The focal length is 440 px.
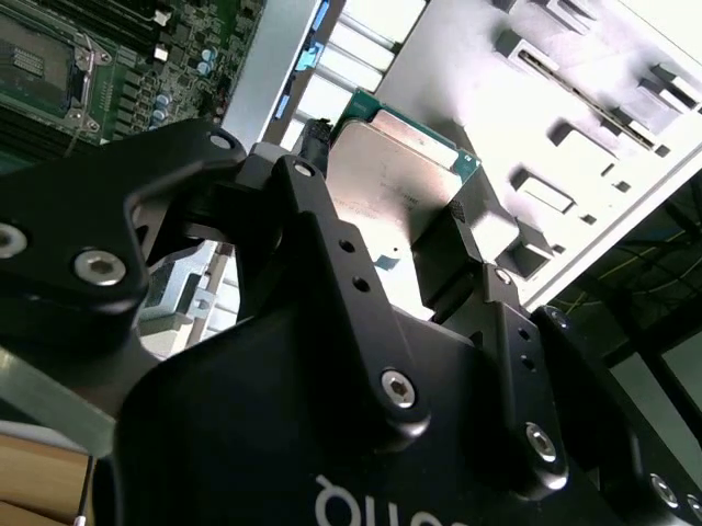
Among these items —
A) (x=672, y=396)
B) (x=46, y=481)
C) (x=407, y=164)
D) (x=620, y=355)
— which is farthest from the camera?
(x=620, y=355)

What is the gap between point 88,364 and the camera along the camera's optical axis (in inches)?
2.47

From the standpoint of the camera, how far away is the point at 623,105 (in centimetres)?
33.4

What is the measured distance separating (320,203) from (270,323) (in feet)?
0.121

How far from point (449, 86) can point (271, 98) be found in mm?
201

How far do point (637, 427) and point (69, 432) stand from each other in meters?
0.113

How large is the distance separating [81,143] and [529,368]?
1.210 ft

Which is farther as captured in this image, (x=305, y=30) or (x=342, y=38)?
(x=342, y=38)

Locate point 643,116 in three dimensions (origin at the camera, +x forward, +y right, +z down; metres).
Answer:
(0.339, 0.232, -0.114)

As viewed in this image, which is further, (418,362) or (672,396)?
(672,396)

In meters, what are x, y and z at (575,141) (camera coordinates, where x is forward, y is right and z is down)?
(0.341, 0.179, -0.095)

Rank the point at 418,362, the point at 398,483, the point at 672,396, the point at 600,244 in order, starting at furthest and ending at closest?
the point at 672,396 → the point at 600,244 → the point at 418,362 → the point at 398,483

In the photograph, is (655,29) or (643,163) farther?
(643,163)

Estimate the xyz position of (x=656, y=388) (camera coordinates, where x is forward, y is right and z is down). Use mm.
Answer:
(1585, 1136, 469)

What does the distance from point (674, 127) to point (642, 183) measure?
5.2cm

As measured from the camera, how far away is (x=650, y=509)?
0.083 metres

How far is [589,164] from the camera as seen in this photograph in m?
0.354

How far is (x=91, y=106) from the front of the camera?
0.321m

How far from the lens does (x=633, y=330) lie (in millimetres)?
1377

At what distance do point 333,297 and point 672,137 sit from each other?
0.406m

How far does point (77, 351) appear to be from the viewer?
63 mm

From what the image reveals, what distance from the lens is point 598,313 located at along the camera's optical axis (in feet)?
5.325

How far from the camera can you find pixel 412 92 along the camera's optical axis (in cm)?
33.0
